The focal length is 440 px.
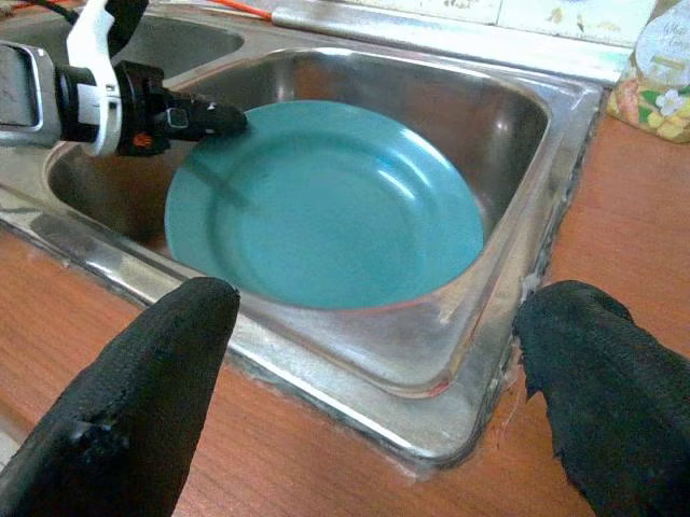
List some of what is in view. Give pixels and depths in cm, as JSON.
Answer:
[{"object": "plate", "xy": [322, 205], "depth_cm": 33.5}]

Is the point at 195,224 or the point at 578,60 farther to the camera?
the point at 578,60

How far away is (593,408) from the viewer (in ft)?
0.243

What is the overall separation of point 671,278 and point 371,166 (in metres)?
0.222

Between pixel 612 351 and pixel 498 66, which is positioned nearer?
pixel 612 351

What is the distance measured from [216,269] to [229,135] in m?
0.121

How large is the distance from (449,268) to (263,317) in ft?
0.477

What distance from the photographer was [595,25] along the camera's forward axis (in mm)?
444

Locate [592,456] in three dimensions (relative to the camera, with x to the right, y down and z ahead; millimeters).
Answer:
(42, 35, 74)

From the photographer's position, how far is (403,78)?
0.485 meters

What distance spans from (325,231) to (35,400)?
0.196 meters

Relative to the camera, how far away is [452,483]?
0.459 feet

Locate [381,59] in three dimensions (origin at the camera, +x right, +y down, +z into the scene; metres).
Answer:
(0.041, -0.221, 0.492)

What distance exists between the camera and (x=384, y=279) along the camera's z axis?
28.7cm

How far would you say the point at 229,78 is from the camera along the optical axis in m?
0.482

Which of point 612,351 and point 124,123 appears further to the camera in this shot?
point 124,123

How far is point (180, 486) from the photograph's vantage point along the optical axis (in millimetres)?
76

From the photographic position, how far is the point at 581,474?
0.251 feet
